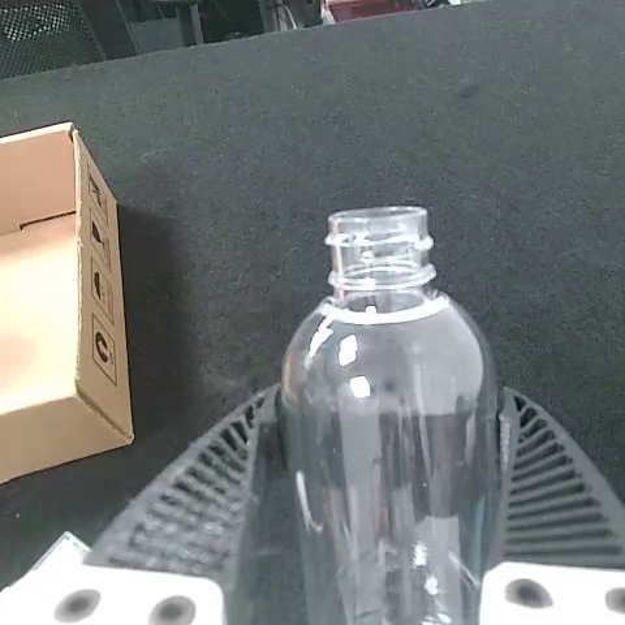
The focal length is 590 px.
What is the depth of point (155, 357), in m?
0.264
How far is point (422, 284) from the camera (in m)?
0.109
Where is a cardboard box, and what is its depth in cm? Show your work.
Pixel: (43, 370)
Edges: (45, 128), (45, 468)
Size in pixels = 468 - 128 = 340 px
Actual size ~ 15.3 cm
Depth = focal length * actual size / size in pixels = 590 * 15.3 / 340 = 26.6 cm
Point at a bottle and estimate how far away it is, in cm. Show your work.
Pixel: (391, 384)
Edges: (284, 416), (495, 416)
Size in pixels = 495 - 284 = 211 px
Actual size ~ 4.0 cm
Depth = focal length * actual size / size in pixels = 590 * 4.0 / 211 = 11.2 cm
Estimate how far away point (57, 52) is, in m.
0.574
